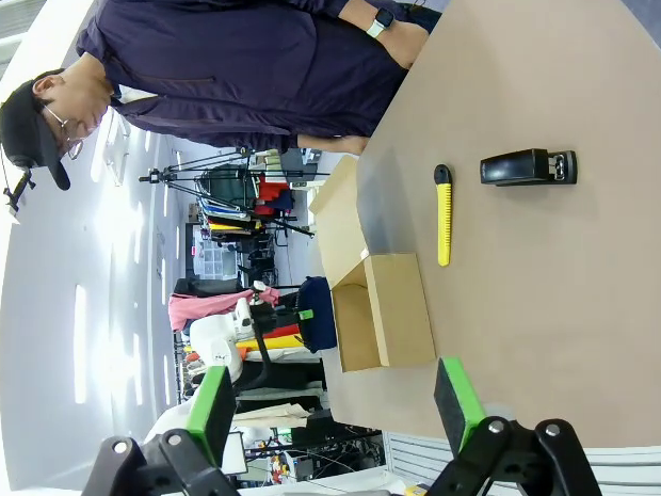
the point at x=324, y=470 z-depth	10.8 ft.
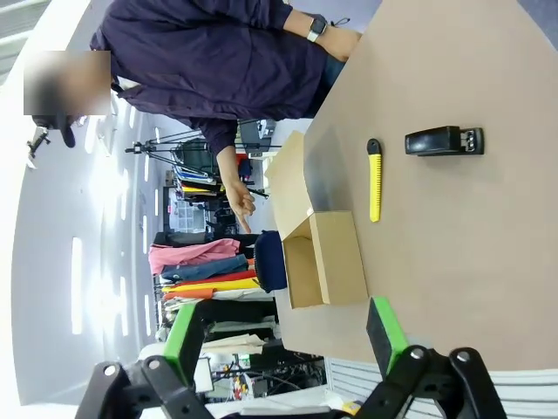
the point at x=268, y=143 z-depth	13.8 ft.
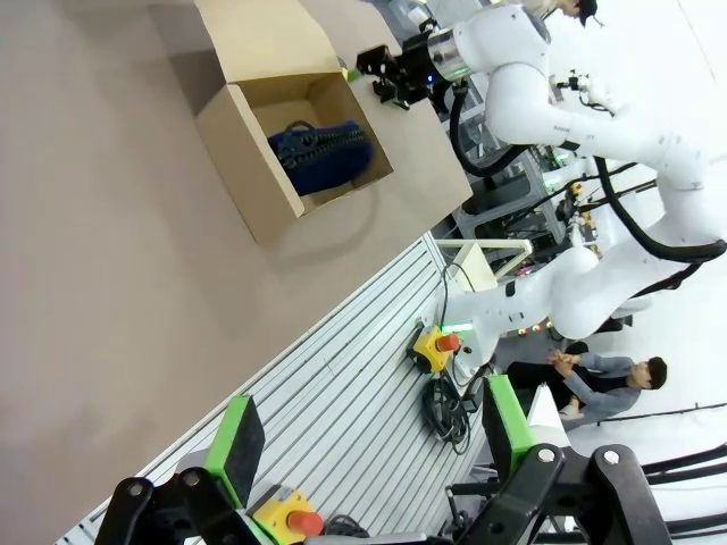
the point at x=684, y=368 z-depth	7.3 ft.
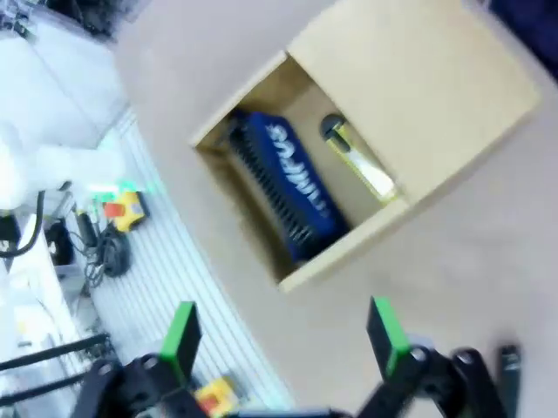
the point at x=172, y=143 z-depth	1.8 ft.
